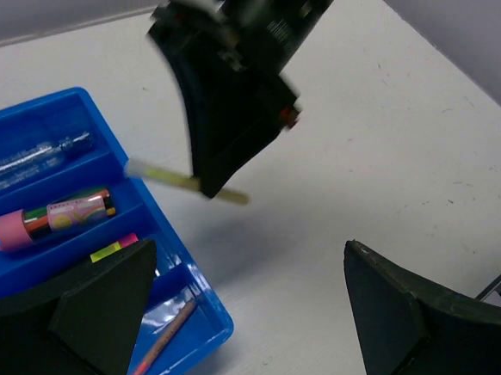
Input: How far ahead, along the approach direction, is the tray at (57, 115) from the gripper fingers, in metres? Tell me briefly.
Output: 0.272 meters forward.
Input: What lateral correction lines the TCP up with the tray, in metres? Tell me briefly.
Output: Close to 0.250 meters left.
